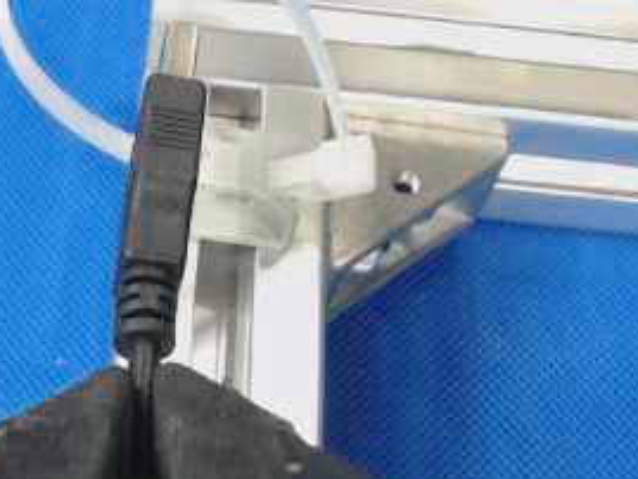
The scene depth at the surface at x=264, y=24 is 24.5 centimetres.
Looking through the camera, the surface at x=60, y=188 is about 25.7 centimetres away.
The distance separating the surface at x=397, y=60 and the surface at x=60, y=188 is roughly 5.9 centimetres.
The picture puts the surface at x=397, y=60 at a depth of 24.5 centimetres.
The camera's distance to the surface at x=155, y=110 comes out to 15.8 centimetres.
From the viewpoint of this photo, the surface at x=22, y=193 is 25.5 centimetres away.
